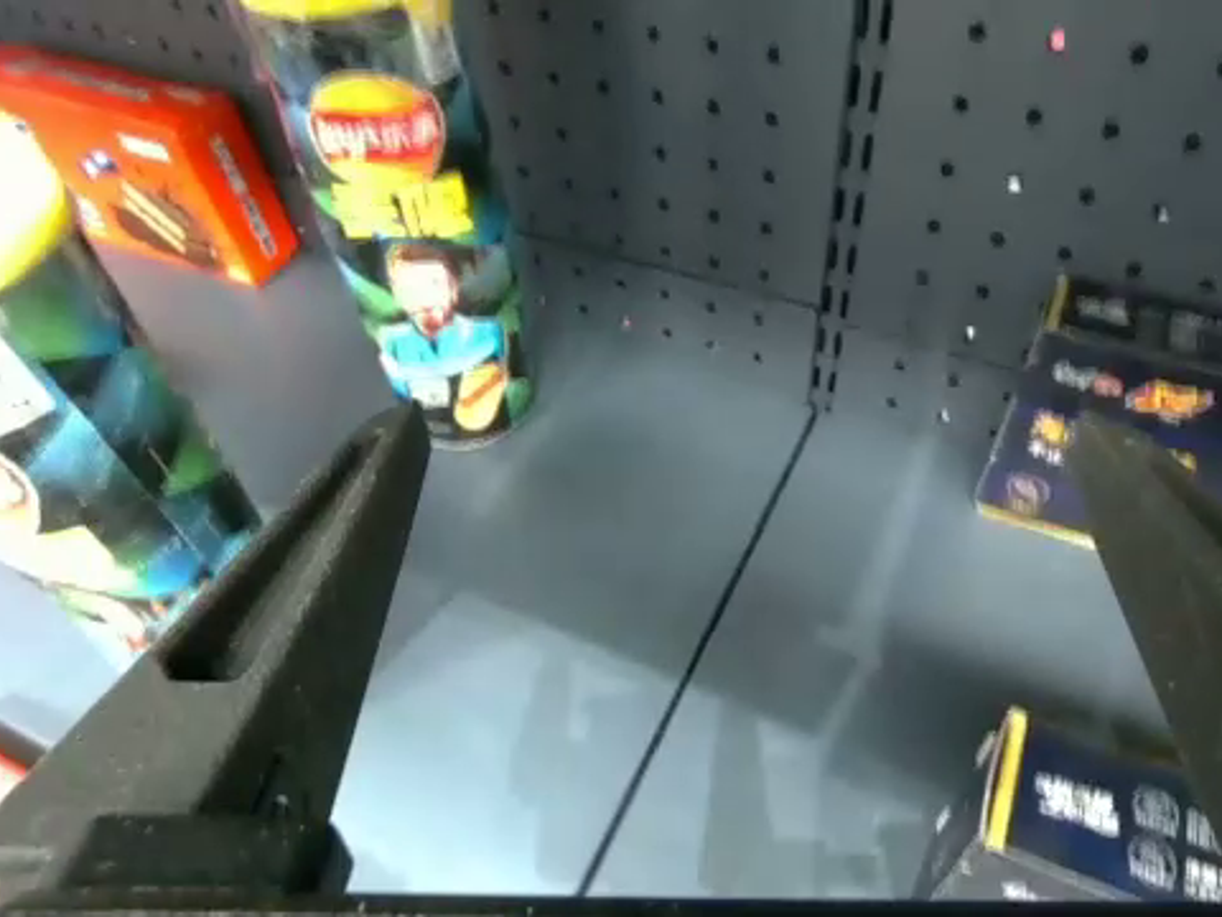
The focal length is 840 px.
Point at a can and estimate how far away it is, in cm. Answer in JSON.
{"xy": [355, 54], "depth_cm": 27.8}
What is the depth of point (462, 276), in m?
0.357
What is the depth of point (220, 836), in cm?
6.2
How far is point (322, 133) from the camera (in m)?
0.297
